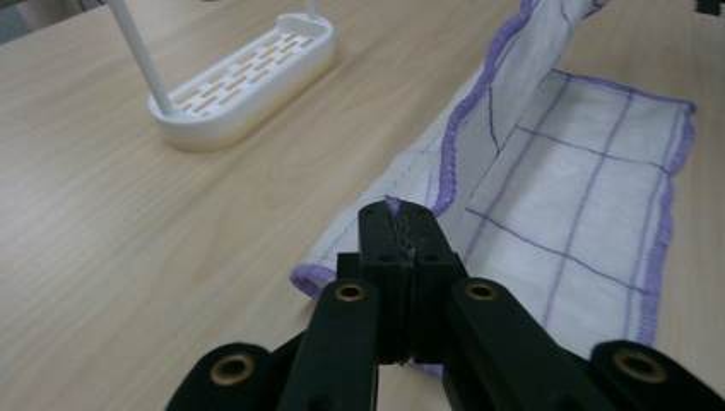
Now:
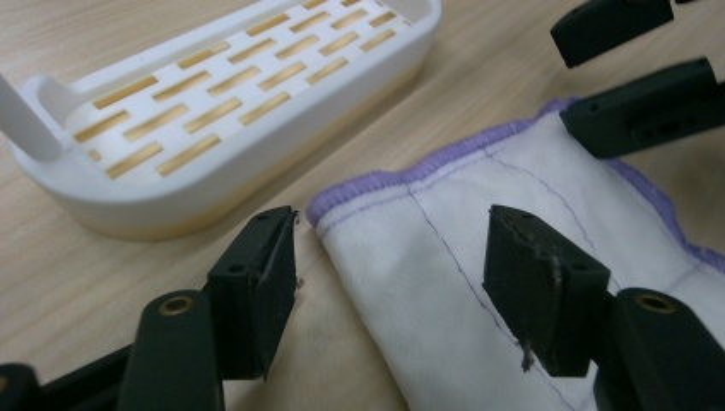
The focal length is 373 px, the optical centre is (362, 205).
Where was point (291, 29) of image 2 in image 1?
[265, 50]
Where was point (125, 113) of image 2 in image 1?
[197, 90]
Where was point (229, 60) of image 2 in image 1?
[239, 66]
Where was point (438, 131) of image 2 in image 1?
[346, 82]
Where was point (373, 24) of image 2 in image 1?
[306, 42]
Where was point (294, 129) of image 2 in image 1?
[273, 81]
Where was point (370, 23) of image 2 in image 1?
[304, 41]
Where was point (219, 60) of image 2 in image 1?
[234, 66]
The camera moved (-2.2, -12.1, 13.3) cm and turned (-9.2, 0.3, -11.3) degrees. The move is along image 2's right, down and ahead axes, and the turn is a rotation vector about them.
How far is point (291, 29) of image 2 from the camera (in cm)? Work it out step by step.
Same point in image 1: (265, 50)
Lens distortion: small
Corrected for the turn = (265, 50) rotated by (9.2, -0.3, 11.3) degrees = (296, -44)
Shift in y = -44 - 29 = -73 px
Pixels from centre = -44 - 205 = -249 px
Depth = (focal length · move down - pixels from centre · move ahead) / shift = (373 · (-12.1) - (-249) · 13.3) / (-73) = (-4513.3 - (-3311.7)) / (-73) = -1201.6 / (-73) = 16.5 cm
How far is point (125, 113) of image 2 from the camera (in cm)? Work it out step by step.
Same point in image 1: (197, 90)
Lens distortion: small
Corrected for the turn = (197, 90) rotated by (9.2, -0.3, 11.3) degrees = (216, -13)
Shift in y = -13 - 113 = -126 px
Pixels from centre = -13 - 205 = -218 px
Depth = (focal length · move down - pixels from centre · move ahead) / shift = (373 · (-12.1) - (-218) · 13.3) / (-126) = (-4513.3 - (-2899.4)) / (-126) = -1613.9 / (-126) = 12.8 cm
